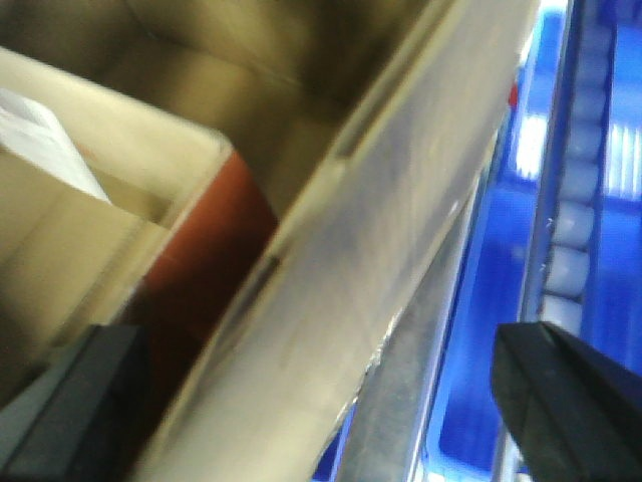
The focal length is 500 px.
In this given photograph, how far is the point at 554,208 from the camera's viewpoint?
37.7 centimetres

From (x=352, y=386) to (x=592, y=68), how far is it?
357mm

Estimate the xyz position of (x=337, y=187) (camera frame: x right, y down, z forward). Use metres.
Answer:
(0.003, -0.007, 0.095)

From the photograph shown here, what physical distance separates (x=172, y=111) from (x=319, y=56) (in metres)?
0.120

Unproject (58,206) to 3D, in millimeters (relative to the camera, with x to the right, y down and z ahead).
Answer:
(-175, -13, 333)

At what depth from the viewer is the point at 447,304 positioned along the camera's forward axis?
30.8 centimetres

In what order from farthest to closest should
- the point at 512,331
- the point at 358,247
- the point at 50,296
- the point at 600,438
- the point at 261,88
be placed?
the point at 261,88 → the point at 50,296 → the point at 358,247 → the point at 512,331 → the point at 600,438

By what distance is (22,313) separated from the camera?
0.306m

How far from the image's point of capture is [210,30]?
370 mm

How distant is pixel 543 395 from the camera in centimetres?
8.2

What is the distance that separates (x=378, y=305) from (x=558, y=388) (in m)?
0.117

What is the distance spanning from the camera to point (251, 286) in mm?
90

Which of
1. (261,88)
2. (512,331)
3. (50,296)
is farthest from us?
(261,88)

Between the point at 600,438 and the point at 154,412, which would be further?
the point at 154,412

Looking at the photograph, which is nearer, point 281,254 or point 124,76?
point 281,254

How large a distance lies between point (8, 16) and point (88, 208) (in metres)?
0.140

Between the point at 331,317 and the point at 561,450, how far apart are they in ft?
0.230

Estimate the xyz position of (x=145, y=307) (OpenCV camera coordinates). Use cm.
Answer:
(-5.0, 2.3, 14.2)

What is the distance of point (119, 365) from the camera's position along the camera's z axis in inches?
3.45

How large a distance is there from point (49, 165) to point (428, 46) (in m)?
0.282

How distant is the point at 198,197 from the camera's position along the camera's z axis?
5.87 inches

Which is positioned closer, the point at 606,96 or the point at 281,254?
the point at 281,254

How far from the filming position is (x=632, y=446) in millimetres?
68
